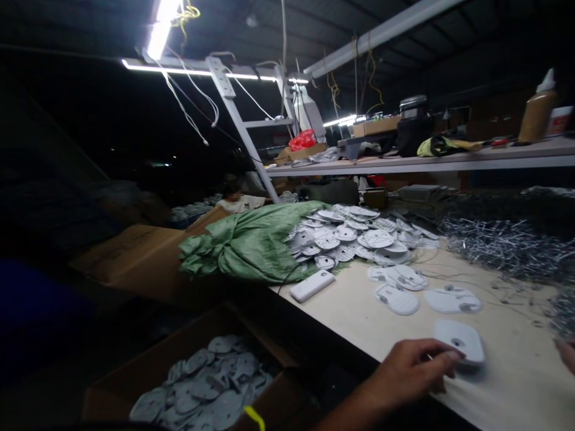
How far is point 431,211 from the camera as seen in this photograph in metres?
0.889

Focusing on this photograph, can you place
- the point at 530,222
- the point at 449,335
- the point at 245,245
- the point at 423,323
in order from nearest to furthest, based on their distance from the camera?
the point at 449,335 < the point at 423,323 < the point at 530,222 < the point at 245,245

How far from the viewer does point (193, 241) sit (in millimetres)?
848

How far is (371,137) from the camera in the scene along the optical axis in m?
0.625

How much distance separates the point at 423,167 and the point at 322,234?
0.472m

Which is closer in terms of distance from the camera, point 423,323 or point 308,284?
point 423,323

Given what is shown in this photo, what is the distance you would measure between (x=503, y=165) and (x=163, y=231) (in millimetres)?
1428

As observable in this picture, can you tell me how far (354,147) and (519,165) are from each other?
1.487 ft

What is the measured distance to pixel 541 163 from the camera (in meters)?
0.317

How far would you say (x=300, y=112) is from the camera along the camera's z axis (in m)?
1.081

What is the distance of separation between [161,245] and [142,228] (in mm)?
366

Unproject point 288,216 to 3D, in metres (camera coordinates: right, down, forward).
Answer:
(0.011, 0.005, 0.824)

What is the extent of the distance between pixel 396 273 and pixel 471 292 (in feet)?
0.635

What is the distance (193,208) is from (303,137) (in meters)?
3.173

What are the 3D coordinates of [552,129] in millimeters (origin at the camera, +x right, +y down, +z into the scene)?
(648, -285, 352)

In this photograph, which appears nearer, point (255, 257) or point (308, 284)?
point (308, 284)

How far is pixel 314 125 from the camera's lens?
1.142 m

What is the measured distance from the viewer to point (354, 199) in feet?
4.076

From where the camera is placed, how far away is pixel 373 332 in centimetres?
41.3

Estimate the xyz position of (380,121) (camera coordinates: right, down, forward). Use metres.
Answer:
(0.302, -0.408, 0.583)

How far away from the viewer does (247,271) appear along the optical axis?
2.376ft

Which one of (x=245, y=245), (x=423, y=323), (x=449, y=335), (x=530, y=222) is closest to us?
(x=449, y=335)
